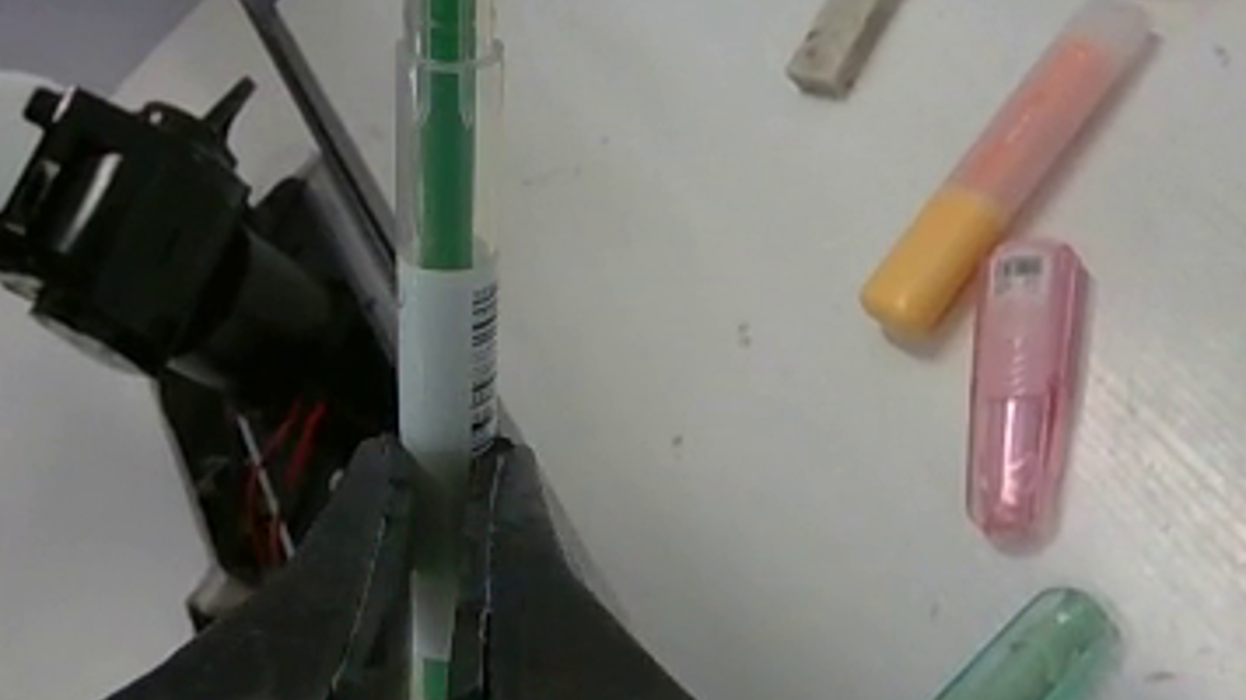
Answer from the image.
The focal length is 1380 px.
width of the pink marker @ (1037, 278)?
2.6 centimeters
Sanity check: how long is the pink marker @ (1037, 278) really?
8.4 centimeters
How far does the orange marker @ (957, 225) sit from the pink marker @ (1037, 278)?
3.0 centimeters
